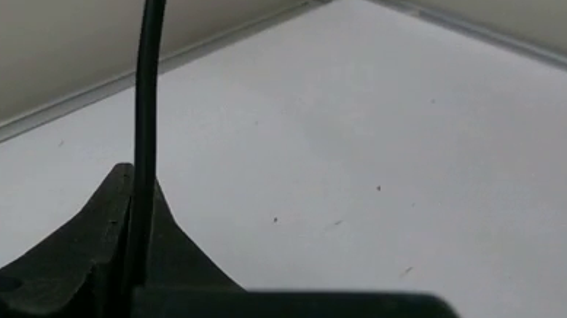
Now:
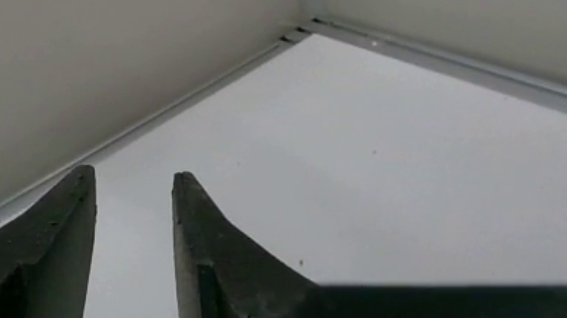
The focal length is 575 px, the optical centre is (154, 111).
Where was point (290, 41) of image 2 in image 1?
[320, 0]
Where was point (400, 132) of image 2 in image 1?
[452, 87]
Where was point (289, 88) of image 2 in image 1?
[330, 40]
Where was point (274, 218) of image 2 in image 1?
[341, 149]
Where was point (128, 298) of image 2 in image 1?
[200, 210]
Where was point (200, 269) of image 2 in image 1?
on the gripper
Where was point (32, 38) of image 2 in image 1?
out of view
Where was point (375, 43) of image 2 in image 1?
[409, 11]
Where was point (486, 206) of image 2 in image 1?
[549, 154]
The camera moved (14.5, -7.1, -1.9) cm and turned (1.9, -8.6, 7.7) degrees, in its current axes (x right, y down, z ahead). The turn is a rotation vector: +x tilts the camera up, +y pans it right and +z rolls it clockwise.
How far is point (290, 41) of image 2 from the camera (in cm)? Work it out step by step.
Match in image 1: (320, 0)
Lens distortion: small
Corrected for the turn = (320, 0) rotated by (-1.9, 8.6, -7.7) degrees = (400, -14)
Parallax in x = 400 − 290 = 110 px
Pixels from centre = 400 − 154 = 246 px
Depth = (focal length × move right − pixels from centre × move ahead) ÷ parallax = (575 × 14.5 − 246 × (-1.9)) ÷ 110 = (8337.5 − (-467.4)) ÷ 110 = 8804.9 ÷ 110 = 80.0 cm
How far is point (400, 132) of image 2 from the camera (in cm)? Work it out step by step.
Match in image 1: (452, 87)
Lens distortion: small
Corrected for the turn = (452, 87) rotated by (-1.9, 8.6, -7.7) degrees = (565, 55)
Parallax in x = 565 − 400 = 165 px
Pixels from centre = 565 − 154 = 411 px
Depth = (focal length × move right − pixels from centre × move ahead) ÷ parallax = (575 × 14.5 − 411 × (-1.9)) ÷ 165 = (8337.5 − (-780.9)) ÷ 165 = 9118.4 ÷ 165 = 55.3 cm
